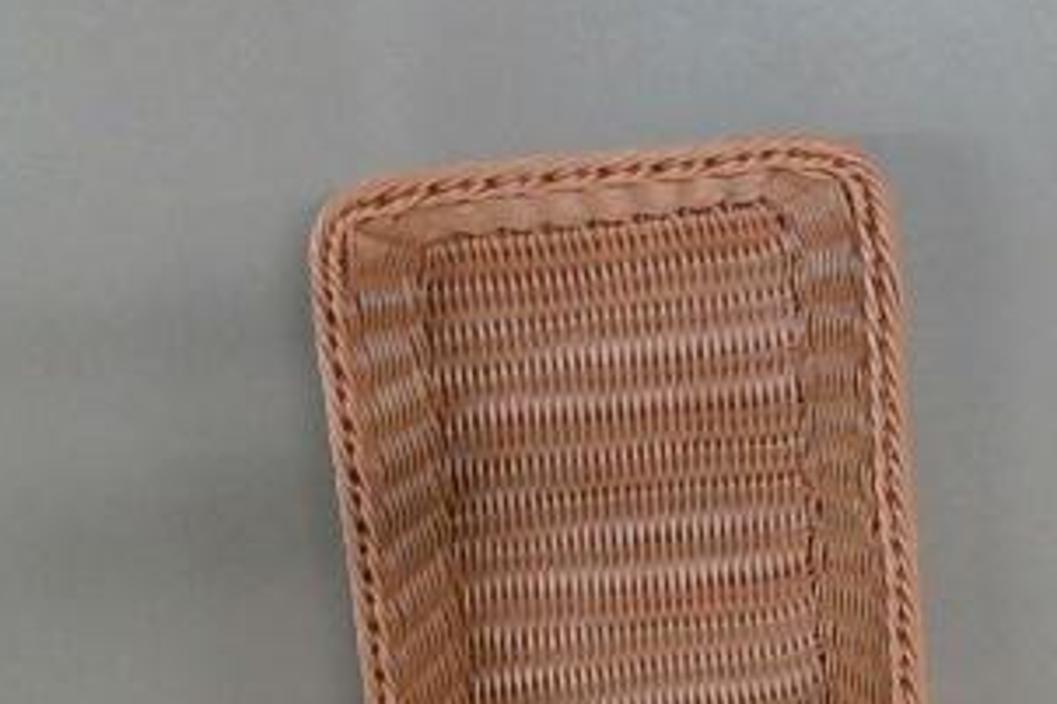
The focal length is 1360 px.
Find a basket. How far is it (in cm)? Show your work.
Position in the image: (610, 369)
Endpoints: (351, 557), (909, 506)
Size in pixels = sqrt((909 - 351)^2 + (557 - 506)^2) = 560 px
Real size ≈ 24.1 cm
Distance from the camera = focal length * real size / size in pixels = 1360 * 24.1 / 560 = 58.5 cm
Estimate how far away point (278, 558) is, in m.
0.646
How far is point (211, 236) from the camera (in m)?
0.625
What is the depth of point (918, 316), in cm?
62.5
